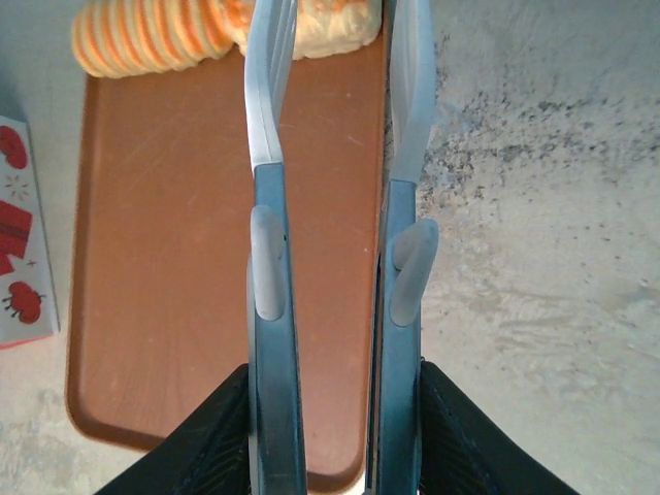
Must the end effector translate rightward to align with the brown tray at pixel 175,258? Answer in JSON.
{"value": false}

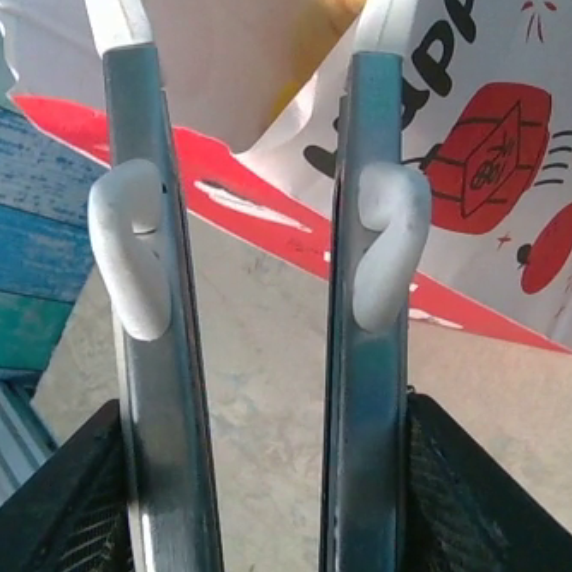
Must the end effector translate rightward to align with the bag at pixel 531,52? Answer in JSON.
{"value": true}

